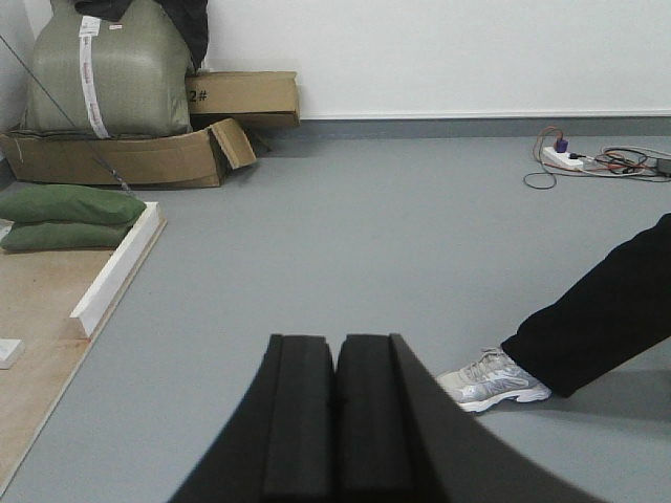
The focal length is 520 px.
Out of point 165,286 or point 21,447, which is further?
point 165,286

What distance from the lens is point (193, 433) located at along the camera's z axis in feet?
3.860

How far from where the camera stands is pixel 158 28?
210.7cm

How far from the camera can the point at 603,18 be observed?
232.1cm

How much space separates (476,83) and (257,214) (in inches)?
49.84

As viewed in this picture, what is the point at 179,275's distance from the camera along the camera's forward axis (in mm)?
1697

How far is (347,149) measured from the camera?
2566 mm

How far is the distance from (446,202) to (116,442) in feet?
4.684

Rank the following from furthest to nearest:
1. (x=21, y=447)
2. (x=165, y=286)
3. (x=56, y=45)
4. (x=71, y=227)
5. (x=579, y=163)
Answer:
(x=579, y=163) → (x=56, y=45) → (x=71, y=227) → (x=165, y=286) → (x=21, y=447)

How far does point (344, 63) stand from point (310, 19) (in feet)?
0.812

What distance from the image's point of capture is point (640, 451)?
3.657 feet

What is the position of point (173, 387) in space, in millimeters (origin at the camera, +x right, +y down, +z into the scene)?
(-397, 380, 1295)

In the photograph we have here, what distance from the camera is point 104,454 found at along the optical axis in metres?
1.136

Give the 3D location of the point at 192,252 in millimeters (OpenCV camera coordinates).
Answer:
(-492, 63, 1811)

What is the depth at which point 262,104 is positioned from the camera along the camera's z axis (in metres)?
2.290

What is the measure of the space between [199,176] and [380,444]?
7.210 feet

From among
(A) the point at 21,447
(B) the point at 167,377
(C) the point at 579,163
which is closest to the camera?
(A) the point at 21,447

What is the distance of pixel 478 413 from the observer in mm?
1200

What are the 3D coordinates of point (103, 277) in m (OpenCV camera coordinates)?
(-0.676, 0.127, 1.536)

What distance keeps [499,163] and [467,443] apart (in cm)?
242.9

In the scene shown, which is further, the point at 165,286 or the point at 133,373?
the point at 165,286

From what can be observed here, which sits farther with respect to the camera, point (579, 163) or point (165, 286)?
point (579, 163)

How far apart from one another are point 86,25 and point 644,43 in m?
2.395
